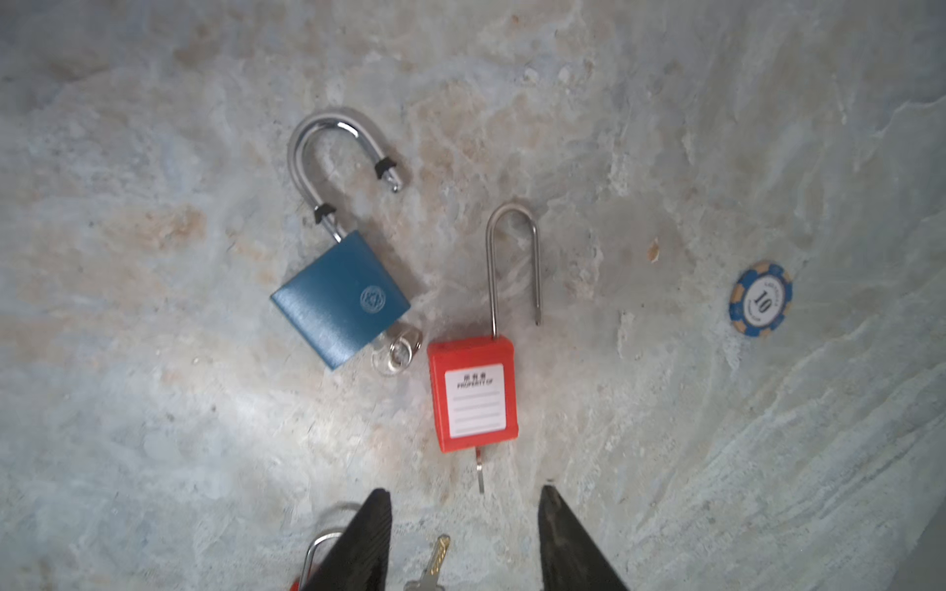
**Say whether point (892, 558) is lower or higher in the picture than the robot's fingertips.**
In the picture, point (892, 558) appears lower than the robot's fingertips.

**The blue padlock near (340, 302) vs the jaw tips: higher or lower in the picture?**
The blue padlock near (340, 302) is higher in the picture.

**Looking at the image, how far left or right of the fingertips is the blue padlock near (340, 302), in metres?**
0.046m left, roughly.

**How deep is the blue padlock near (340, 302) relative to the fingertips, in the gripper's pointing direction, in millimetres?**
It's 65mm.

